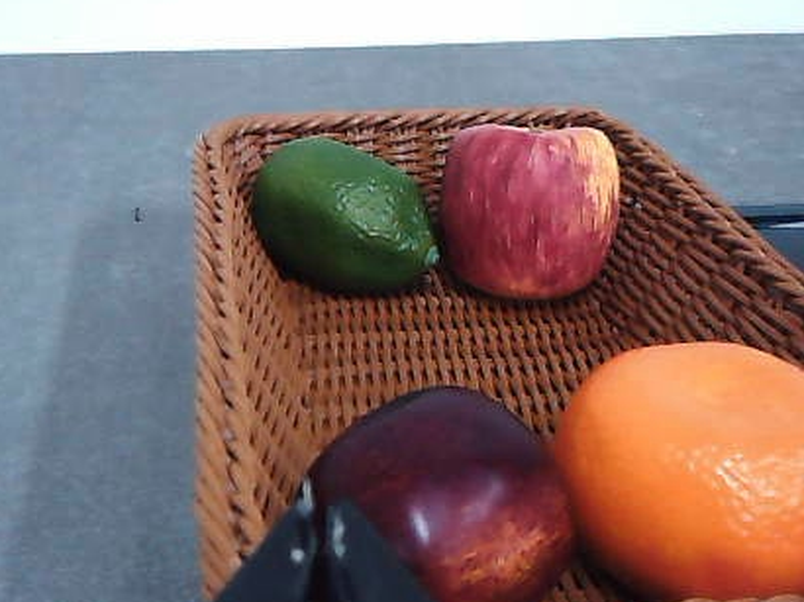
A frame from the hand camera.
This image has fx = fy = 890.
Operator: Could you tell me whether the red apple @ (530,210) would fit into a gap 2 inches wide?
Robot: no
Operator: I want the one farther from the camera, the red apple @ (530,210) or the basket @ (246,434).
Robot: the red apple
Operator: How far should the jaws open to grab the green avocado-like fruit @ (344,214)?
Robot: ~3.2 inches
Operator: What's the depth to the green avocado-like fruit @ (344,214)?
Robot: ~13.5 inches
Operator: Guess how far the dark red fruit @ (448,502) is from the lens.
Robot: ~7.7 inches
